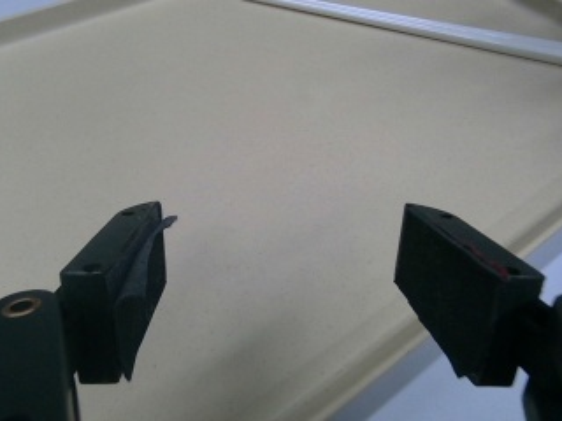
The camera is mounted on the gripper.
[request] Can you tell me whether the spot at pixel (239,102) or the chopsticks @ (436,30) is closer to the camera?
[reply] spot at pixel (239,102)
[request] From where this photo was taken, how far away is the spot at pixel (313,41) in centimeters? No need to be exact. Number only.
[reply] 32
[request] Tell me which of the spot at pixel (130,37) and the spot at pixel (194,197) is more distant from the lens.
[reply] spot at pixel (130,37)
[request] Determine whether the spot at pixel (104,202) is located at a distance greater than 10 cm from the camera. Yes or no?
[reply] Yes.
